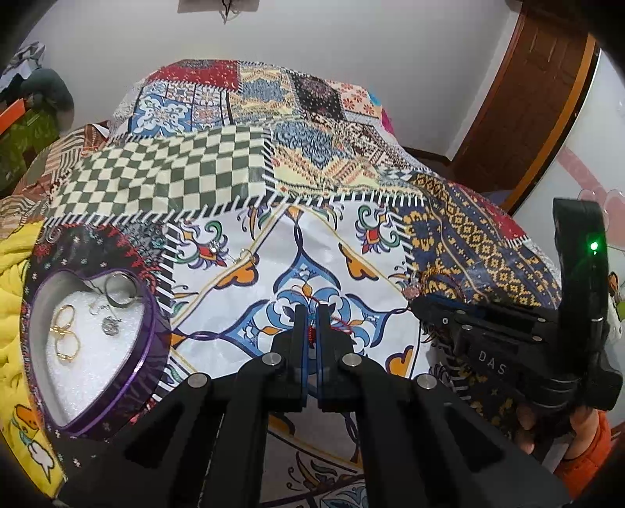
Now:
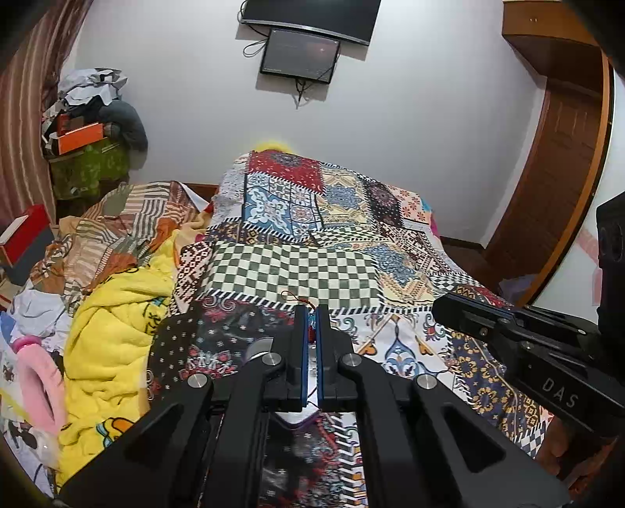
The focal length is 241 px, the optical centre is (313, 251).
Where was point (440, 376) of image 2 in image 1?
[394, 319]
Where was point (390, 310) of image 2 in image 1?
[285, 199]
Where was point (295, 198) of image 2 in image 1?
[201, 99]
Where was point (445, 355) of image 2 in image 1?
[403, 280]
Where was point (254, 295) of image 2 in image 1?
[83, 212]
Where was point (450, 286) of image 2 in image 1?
[407, 176]
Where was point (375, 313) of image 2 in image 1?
[256, 206]
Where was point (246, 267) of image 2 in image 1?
[86, 178]
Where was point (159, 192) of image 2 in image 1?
[74, 141]
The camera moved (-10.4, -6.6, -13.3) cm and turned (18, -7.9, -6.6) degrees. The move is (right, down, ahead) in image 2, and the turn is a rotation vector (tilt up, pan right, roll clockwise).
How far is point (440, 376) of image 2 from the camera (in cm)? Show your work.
In image 1: (394, 319)
Lens distortion: too large to triangulate
Depth by eye ≈ 26.9 cm
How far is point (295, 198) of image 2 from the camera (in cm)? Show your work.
In image 1: (201, 99)
Lens distortion: too large to triangulate
Depth by eye ≈ 66.4 cm
